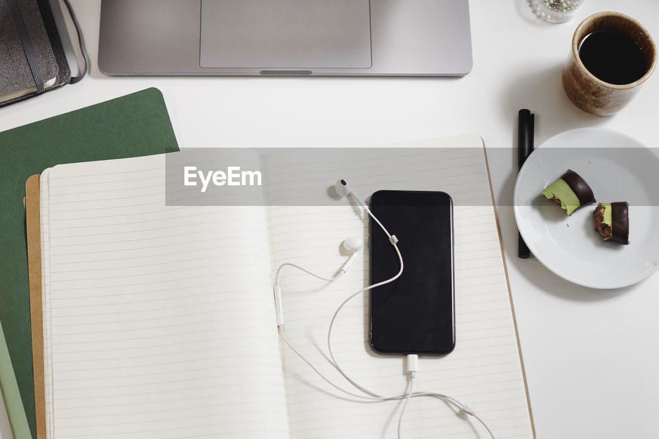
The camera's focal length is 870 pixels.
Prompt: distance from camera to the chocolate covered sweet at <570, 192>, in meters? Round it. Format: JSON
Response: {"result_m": 0.75}

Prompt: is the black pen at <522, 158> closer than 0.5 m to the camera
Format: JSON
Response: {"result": false}

